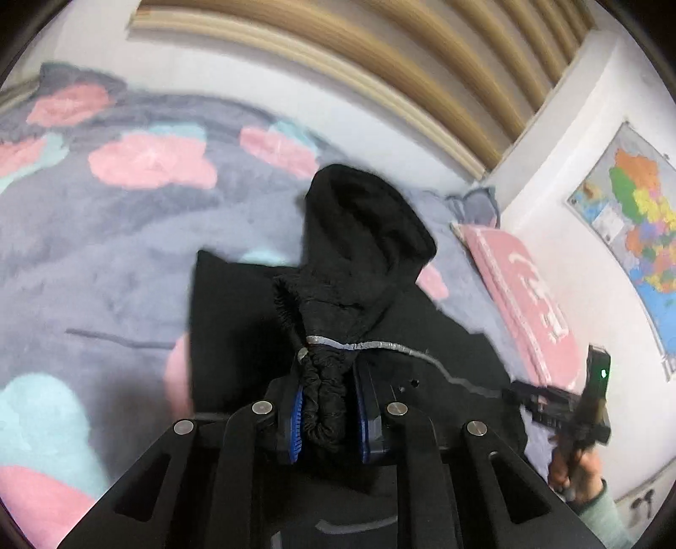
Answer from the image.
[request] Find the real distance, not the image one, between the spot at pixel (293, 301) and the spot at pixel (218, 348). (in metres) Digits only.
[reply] 0.103
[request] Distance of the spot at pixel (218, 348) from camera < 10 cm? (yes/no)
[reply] No.
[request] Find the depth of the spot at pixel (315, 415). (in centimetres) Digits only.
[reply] 10.0
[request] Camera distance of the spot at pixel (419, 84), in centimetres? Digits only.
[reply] 60.2
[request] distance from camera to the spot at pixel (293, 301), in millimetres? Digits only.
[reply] 133
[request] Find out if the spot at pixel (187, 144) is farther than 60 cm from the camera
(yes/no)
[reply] No.
